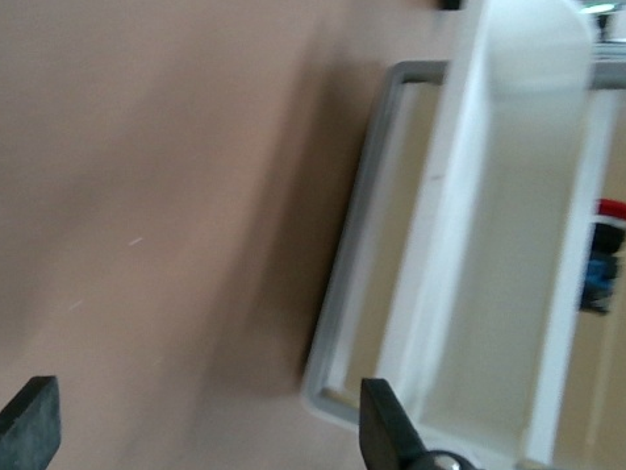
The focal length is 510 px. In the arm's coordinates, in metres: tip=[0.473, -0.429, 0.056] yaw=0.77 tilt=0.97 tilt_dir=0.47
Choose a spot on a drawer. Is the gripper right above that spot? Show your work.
Drawer: pixel (501, 223)
Going straight down, the gripper lands at: (87, 345)
Error right in the image ≈ 0.285 m
Error up in the image ≈ -0.019 m, ignoring height (the point only appears above the landing spot because of the viewpoint)
Image right, in the arm's axes = (cos(yaw), sin(yaw)) = (cos(0.77), sin(0.77)) = (0.718, 0.696)
Image up, in the arm's axes = (-sin(yaw), cos(yaw)) = (-0.696, 0.718)
Move = error right · image right + error up · image up = 0.285 · (0.718, 0.696) + (-0.019) · (-0.696, 0.718) = (0.218, 0.185) m
Target = tip + move = (0.473, -0.429) + (0.218, 0.185) = (0.691, -0.244) m
Distance to move = √(0.218² + 0.185²) = 0.286 m
Lined up (within 0.02 m)? 0.286 ≥ 0.02, so no
